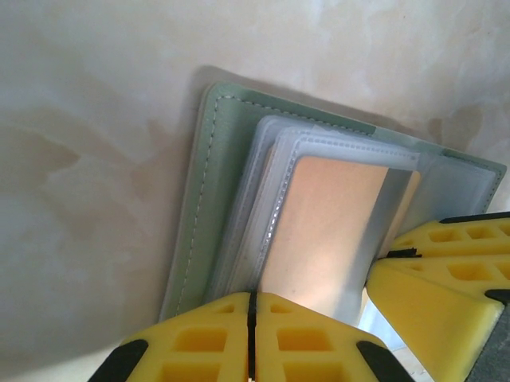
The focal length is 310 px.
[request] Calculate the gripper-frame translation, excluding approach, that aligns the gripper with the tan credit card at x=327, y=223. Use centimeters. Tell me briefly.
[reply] Move 2.2 cm to the right and 2.3 cm up.
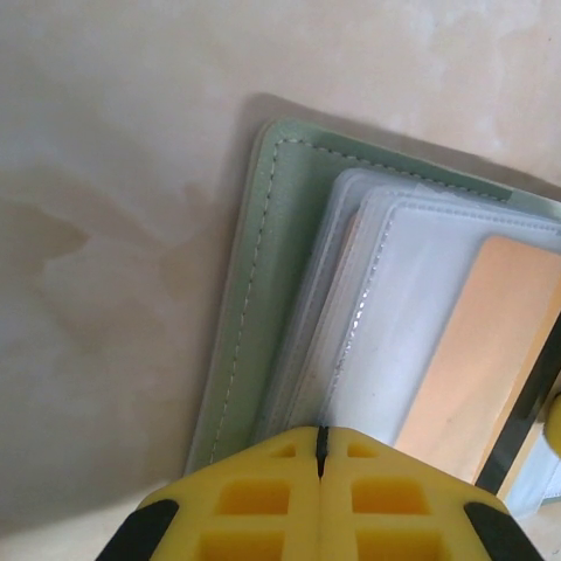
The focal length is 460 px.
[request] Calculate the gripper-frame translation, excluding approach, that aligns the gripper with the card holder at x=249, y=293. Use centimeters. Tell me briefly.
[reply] Move 1.3 cm to the left and 3.3 cm up.
